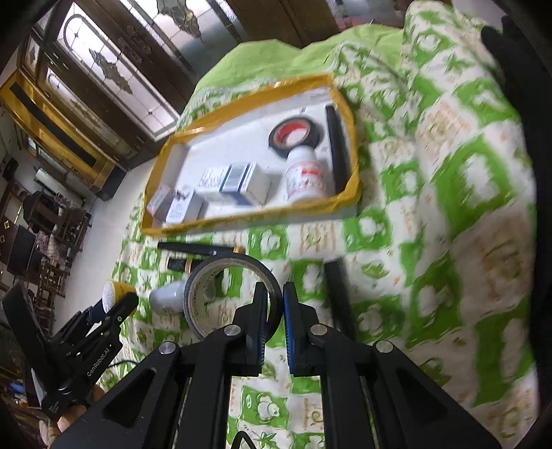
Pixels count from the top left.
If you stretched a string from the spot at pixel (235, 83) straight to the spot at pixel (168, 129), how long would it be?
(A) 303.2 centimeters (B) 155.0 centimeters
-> B
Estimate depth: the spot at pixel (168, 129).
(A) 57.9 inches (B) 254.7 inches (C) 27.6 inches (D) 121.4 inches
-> A
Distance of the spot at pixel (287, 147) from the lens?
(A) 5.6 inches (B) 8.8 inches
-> B
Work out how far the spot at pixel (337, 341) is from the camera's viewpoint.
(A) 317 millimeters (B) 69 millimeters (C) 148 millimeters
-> B
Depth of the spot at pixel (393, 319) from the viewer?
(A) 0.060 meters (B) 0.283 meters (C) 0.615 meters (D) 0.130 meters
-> D
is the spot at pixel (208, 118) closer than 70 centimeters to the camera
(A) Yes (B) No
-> A
